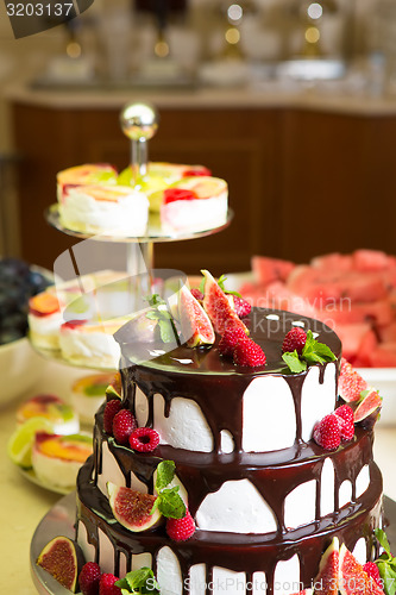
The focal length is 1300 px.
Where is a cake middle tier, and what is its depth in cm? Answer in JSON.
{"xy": [250, 481], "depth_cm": 98.7}
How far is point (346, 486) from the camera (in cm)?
103.1
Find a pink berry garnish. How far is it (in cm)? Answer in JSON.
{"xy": [124, 426], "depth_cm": 102.6}
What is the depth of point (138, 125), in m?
1.331
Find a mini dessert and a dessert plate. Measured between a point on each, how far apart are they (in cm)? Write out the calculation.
Mini dessert: at (161, 179), depth: about 138.1 cm
Dessert plate: at (146, 238), depth: about 127.2 cm
Difference in the image plane: about 6.9 cm
Depth difference = 138.1 - 127.2 = 10.9 cm
Straight-line distance = sqrt(difference in the image plane^2 + depth difference^2) = sqrt(6.9^2 + 10.9^2) = 12.9 cm
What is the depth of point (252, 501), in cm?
99.2
